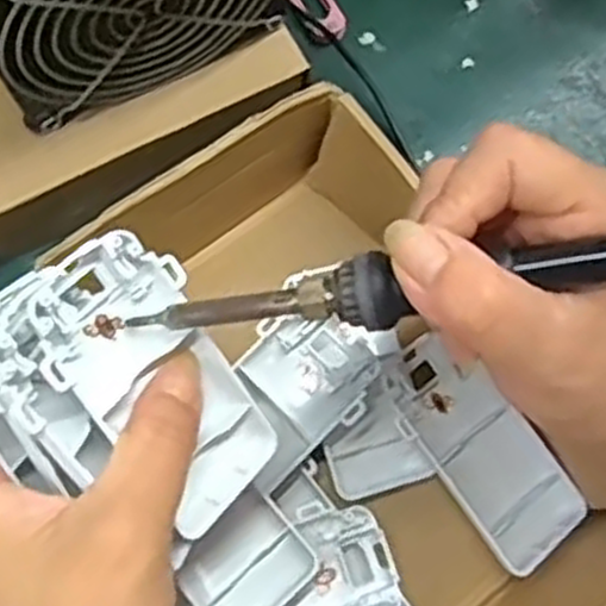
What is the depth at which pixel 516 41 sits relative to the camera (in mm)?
460

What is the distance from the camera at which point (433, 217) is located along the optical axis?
0.263 m

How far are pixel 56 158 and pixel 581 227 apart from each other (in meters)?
0.223

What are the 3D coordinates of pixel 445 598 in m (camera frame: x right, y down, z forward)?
(0.058, 0.117, 0.400)

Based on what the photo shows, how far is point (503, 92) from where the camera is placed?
1.479 feet

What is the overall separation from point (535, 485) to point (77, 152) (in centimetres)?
23.4

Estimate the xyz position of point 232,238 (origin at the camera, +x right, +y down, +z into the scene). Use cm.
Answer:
(-3.3, -3.1, 43.7)

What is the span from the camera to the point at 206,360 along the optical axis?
31.3cm

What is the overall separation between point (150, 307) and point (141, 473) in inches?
2.08

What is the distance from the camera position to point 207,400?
1.035 feet

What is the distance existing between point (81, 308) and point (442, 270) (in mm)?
115

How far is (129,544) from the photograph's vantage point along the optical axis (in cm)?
26.3

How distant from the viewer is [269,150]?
38.5 cm

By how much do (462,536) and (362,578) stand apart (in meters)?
0.051

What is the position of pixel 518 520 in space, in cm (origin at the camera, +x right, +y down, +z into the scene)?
(8.6, 8.5, 39.0)

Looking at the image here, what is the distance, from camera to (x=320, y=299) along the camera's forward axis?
276 millimetres

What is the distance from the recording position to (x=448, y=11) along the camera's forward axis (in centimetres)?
46.8

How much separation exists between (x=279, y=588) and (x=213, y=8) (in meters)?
0.222
